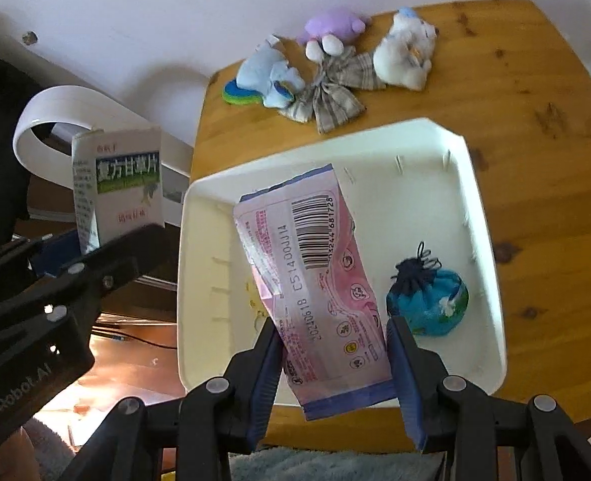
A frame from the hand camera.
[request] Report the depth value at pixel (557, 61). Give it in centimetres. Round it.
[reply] 25 centimetres
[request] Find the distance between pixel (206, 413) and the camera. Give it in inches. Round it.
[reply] 3 inches
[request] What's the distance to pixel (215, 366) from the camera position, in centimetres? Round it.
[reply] 34 centimetres
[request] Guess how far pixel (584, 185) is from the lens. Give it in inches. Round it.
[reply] 9 inches
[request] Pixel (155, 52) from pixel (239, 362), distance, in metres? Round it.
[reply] 0.59 metres
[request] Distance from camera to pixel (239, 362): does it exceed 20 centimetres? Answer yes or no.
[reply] No
